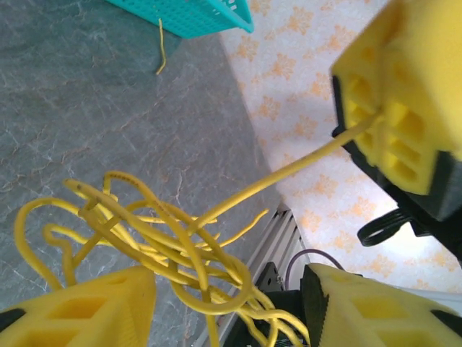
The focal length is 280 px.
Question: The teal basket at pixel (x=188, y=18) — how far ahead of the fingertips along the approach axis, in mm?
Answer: 347 millimetres.

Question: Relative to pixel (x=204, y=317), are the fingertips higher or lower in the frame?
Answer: Higher.

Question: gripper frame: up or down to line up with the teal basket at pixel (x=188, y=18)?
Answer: Up.

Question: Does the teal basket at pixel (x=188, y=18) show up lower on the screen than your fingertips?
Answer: No.

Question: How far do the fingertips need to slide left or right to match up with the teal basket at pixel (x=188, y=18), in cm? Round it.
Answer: Left 6 centimetres.

